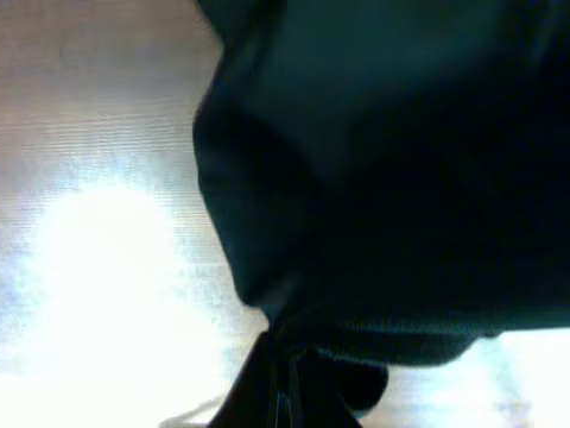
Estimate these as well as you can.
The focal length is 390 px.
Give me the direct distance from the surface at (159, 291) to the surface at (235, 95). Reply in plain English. About 13.0 cm, straight-line.
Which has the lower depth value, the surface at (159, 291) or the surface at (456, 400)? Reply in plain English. The surface at (159, 291), it seems.
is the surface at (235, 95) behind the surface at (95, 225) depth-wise No.
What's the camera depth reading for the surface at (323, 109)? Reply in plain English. Around 16.5 cm.
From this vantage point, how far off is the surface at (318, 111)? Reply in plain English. That's 16.6 cm.
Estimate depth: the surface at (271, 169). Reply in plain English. Close to 18.2 cm.
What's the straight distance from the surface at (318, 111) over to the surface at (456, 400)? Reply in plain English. They're about 23.8 cm apart.
